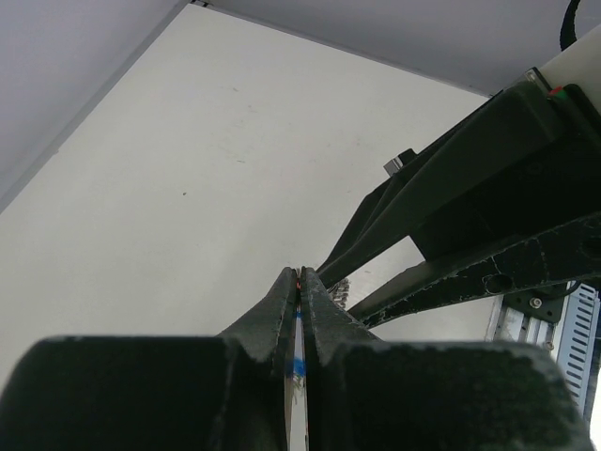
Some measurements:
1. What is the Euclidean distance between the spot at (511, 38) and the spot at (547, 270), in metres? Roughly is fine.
about 0.61 m
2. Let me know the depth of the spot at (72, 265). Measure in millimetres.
about 517 mm
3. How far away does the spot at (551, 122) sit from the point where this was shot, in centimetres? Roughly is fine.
about 12 cm
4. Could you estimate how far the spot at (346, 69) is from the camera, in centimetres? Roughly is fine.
about 66 cm
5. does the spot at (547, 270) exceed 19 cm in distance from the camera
nope
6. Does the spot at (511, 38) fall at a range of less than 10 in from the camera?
nope
